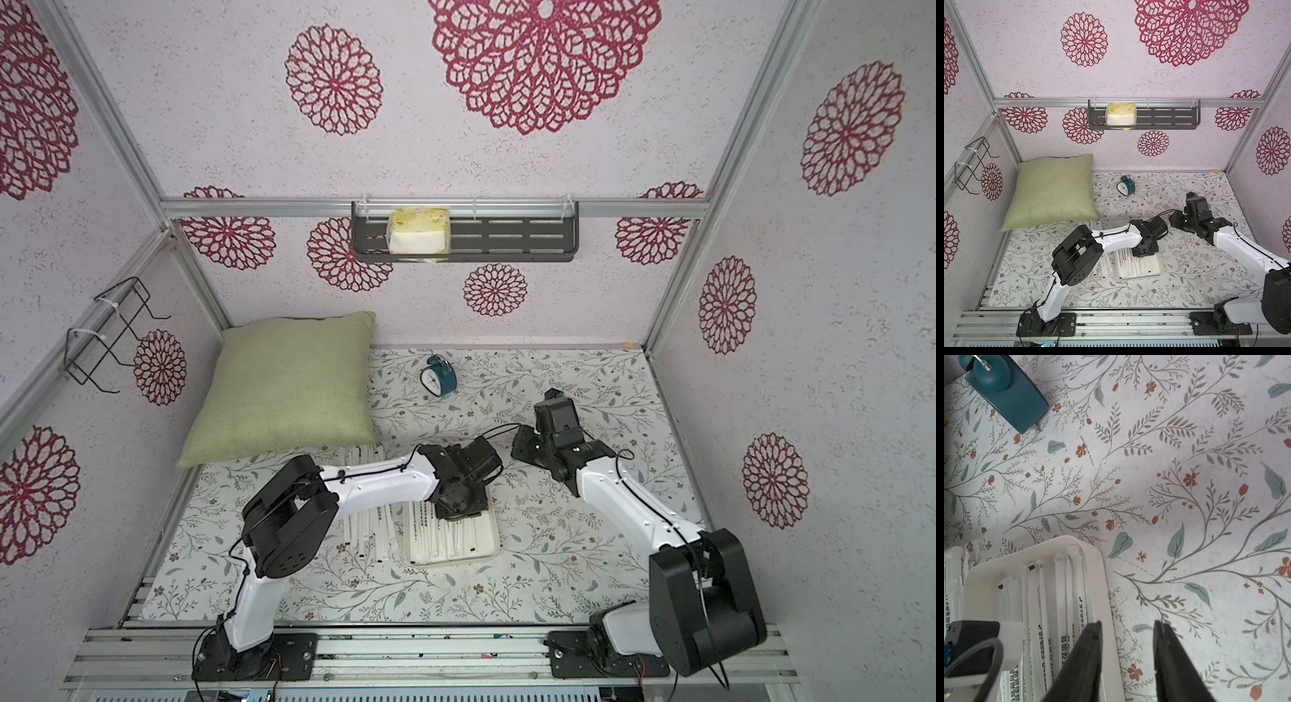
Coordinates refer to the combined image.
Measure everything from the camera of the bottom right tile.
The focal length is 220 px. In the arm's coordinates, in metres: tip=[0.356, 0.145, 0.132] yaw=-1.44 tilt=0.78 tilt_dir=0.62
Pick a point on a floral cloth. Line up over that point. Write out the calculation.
Floral cloth: at (1255, 491)
Where the gripper would land: (1183, 598)
Offset right in the image ≈ 0.067 m
Offset up in the image ≈ 0.088 m
Image right, in the arm's axes = (cos(yaw), sin(yaw)) = (cos(-1.44), sin(-1.44)) = (0.130, -0.991)
Image up, in the arm's axes = (-sin(yaw), cos(yaw)) = (0.991, 0.130)
Move = offset right * image right + offset up * image up = 0.067 * (0.130, -0.991) + 0.088 * (0.991, 0.130) = (0.096, -0.055) m
Goal = tip + move = (0.356, 0.145) + (0.096, -0.055) = (0.452, 0.090) m
Distance to move = sqrt(0.096^2 + (-0.055)^2) = 0.111 m
Lined up before the move (within 0.02 m)? 0.111 >= 0.02, so no
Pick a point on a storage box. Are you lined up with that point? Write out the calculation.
Storage box: at (1033, 556)
Where the gripper would land: (1183, 598)
Offset right in the image ≈ -0.172 m
Offset up in the image ≈ 0.037 m
Image right, in the arm's axes = (cos(yaw), sin(yaw)) = (cos(-1.44), sin(-1.44)) = (0.130, -0.991)
Image up, in the arm's axes = (-sin(yaw), cos(yaw)) = (0.991, 0.130)
Move = offset right * image right + offset up * image up = -0.172 * (0.130, -0.991) + 0.037 * (0.991, 0.130) = (0.014, 0.175) m
Goal = tip + move = (0.356, 0.145) + (0.014, 0.175) = (0.370, 0.320) m
Distance to move = sqrt(0.014^2 + 0.175^2) = 0.176 m
Lined up (within 0.02 m)? 0.176 >= 0.02, so no
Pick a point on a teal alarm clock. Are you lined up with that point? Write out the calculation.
Teal alarm clock: at (1007, 391)
Where the gripper would land: (1183, 598)
Offset right in the image ≈ -0.182 m
Offset up in the image ≈ 0.215 m
Image right, in the arm's axes = (cos(yaw), sin(yaw)) = (cos(-1.44), sin(-1.44)) = (0.130, -0.991)
Image up, in the arm's axes = (-sin(yaw), cos(yaw)) = (0.991, 0.130)
Move = offset right * image right + offset up * image up = -0.182 * (0.130, -0.991) + 0.215 * (0.991, 0.130) = (0.189, 0.208) m
Goal = tip + move = (0.356, 0.145) + (0.189, 0.208) = (0.545, 0.353) m
Distance to move = sqrt(0.189^2 + 0.208^2) = 0.281 m
Lined up (within 0.02 m)? 0.281 >= 0.02, so no
